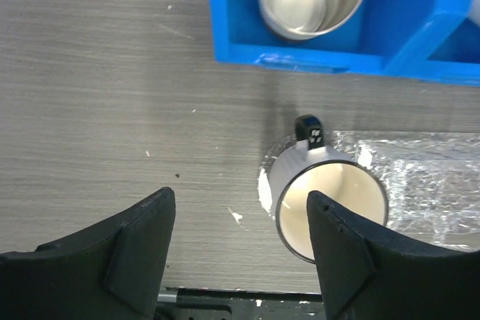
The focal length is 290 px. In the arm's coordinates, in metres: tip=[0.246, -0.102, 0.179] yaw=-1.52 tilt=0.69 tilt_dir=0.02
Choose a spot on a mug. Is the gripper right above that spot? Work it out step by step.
Mug: at (300, 166)
Going straight down, the gripper lands at: (239, 149)
Gap right in the picture ≈ 0.047 m
Gap up in the picture ≈ 0.000 m
Picture right, in the arm's axes = (cos(yaw), sin(yaw)) = (cos(-1.52), sin(-1.52)) = (0.051, -0.999)
Picture up, in the arm's axes = (-sin(yaw), cos(yaw)) = (0.999, 0.051)
Move = gap right × picture right + gap up × picture up = 0.047 × (0.051, -0.999) + 0.000 × (0.999, 0.051) = (0.002, -0.047) m
New position = tip + move = (0.246, -0.102) + (0.002, -0.047) = (0.248, -0.149) m
Distance to move = √(0.002² + (-0.047)²) = 0.047 m
Lined up (within 0.02 m)? 0.047 ≥ 0.02, so no
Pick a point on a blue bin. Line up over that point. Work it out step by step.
Blue bin: at (406, 38)
Going straight down, the gripper lands at: (239, 149)
Gap right in the picture ≈ 0.122 m
Gap up in the picture ≈ 0.094 m
Picture right, in the arm's axes = (cos(yaw), sin(yaw)) = (cos(-1.52), sin(-1.52)) = (0.051, -0.999)
Picture up, in the arm's axes = (-sin(yaw), cos(yaw)) = (0.999, 0.051)
Move = gap right × picture right + gap up × picture up = 0.122 × (0.051, -0.999) + 0.094 × (0.999, 0.051) = (0.100, -0.117) m
New position = tip + move = (0.246, -0.102) + (0.100, -0.117) = (0.346, -0.219) m
Distance to move = √(0.100² + (-0.117)²) = 0.154 m
Lined up before moving (within 0.02 m)? 0.154 ≥ 0.02, so no
